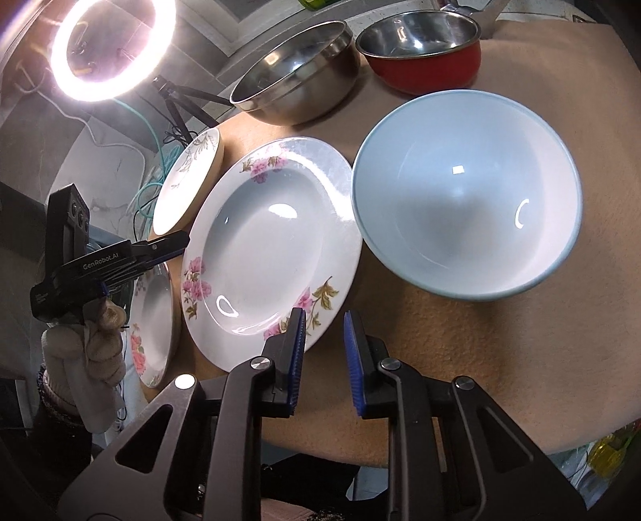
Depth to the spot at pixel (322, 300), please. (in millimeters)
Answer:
Approximately 141 millimeters.
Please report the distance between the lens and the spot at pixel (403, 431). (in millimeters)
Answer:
It's roughly 48 millimeters from the lens.
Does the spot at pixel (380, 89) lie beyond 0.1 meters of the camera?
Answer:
Yes.
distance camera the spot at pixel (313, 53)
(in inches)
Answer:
Its depth is about 8.4 inches.
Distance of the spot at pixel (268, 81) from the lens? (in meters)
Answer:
Its depth is about 0.238 meters.
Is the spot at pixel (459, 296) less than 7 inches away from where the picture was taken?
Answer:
Yes.
